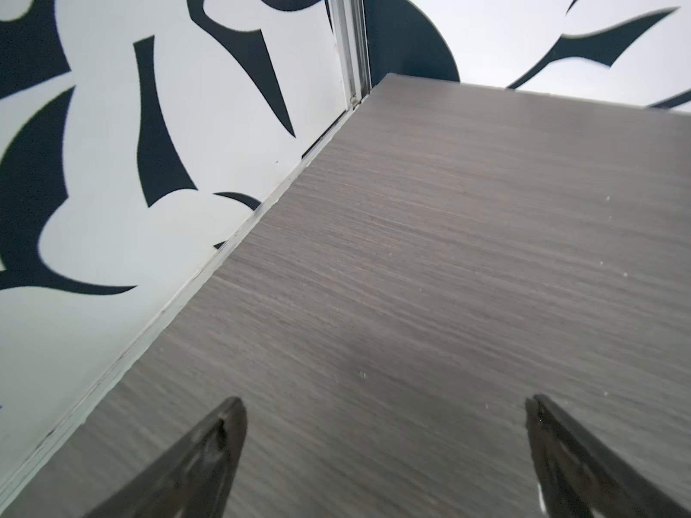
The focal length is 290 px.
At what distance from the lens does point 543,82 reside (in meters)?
0.33

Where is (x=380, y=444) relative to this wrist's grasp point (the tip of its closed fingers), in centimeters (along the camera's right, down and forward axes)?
(0.7, 3.7, 4.7)

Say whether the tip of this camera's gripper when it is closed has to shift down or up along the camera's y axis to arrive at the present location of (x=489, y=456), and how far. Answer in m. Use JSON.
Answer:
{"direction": "down", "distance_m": 0.038}

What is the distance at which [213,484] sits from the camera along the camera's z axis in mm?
88

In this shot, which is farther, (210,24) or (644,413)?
(210,24)

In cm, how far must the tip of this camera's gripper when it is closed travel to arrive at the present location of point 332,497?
6.5

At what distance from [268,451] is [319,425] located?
0.084ft

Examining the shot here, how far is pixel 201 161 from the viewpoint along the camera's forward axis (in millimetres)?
261

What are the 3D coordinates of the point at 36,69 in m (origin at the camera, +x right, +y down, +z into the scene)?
(-0.159, -0.092, 0.166)

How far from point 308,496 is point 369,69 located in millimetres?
448

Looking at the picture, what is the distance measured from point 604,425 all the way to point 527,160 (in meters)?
0.22

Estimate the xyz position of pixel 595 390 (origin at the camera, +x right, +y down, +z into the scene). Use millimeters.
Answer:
(131, 64, 139)

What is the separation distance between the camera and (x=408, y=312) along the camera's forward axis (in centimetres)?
18.5

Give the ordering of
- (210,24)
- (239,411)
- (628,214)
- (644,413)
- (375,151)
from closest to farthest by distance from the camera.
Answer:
(239,411), (644,413), (628,214), (210,24), (375,151)

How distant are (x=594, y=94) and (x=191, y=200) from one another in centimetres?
45.2

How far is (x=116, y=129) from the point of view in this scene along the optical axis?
0.659ft

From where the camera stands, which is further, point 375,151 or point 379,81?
point 379,81

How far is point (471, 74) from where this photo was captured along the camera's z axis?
1.166 ft

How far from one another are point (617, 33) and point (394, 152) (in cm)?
26.1

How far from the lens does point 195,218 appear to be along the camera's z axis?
0.899 feet

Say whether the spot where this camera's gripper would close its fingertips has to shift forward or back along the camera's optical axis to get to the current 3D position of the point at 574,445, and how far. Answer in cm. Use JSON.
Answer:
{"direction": "back", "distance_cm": 2.8}

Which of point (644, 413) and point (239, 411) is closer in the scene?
point (239, 411)

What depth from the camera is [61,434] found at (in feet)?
0.72

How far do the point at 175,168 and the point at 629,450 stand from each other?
327 mm

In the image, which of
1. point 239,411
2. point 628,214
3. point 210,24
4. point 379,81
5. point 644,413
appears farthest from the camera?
point 379,81

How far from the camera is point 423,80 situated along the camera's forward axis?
1.252ft

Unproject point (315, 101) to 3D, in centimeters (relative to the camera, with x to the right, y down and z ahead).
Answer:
(-3.4, -18.2, 35.8)
